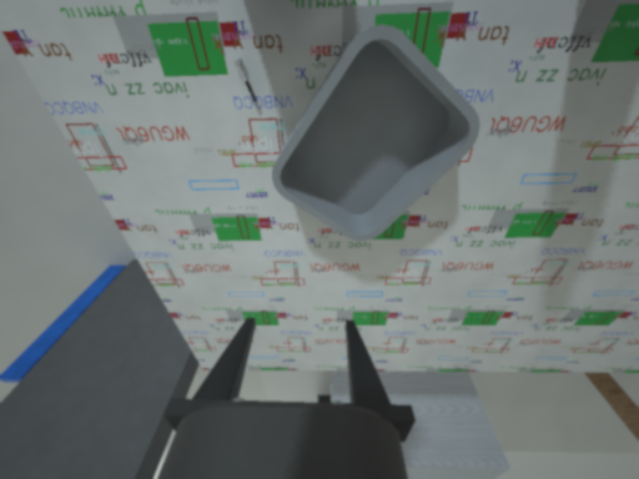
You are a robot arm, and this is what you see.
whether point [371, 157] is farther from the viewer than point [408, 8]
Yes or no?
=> Yes.
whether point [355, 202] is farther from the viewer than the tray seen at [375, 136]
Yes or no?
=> Yes.
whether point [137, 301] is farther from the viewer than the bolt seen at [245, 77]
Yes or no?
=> Yes.
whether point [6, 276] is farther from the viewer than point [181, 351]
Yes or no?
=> Yes.
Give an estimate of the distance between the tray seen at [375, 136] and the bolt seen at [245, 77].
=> Approx. 11.8 centimetres.
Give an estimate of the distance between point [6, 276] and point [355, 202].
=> Approx. 251.8 centimetres.
